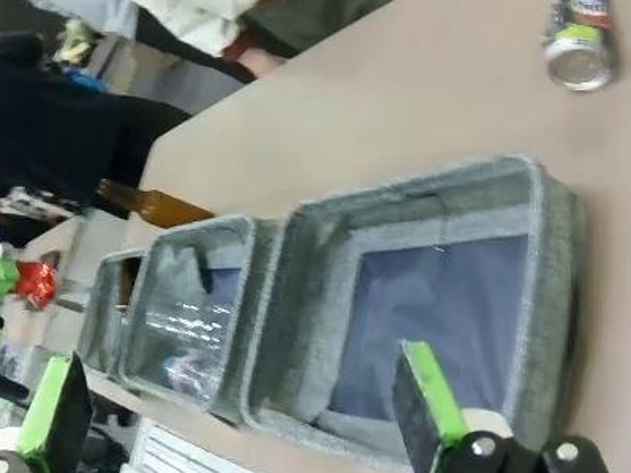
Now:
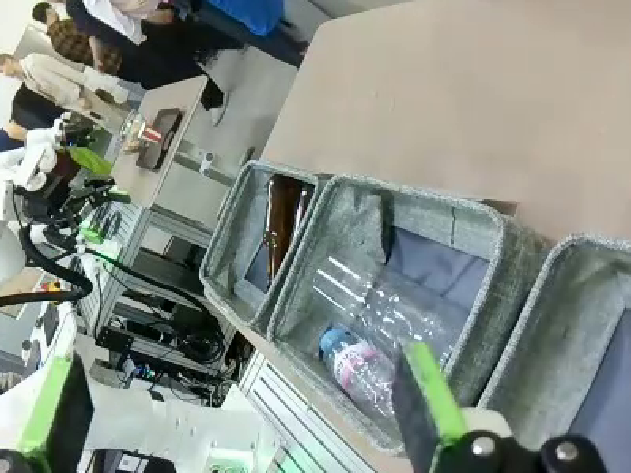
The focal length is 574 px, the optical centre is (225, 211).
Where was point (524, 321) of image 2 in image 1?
[273, 275]
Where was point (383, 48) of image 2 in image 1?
[197, 145]
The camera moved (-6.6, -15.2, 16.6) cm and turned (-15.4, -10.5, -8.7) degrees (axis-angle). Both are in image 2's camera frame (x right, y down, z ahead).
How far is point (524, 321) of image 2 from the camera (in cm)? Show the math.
Same point in image 1: (273, 275)
Lens distortion: too large to triangulate
Depth by eye ≈ 36.8 cm
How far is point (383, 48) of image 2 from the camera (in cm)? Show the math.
Same point in image 1: (197, 145)
Lens distortion: too large to triangulate
Depth by eye ≈ 86.5 cm
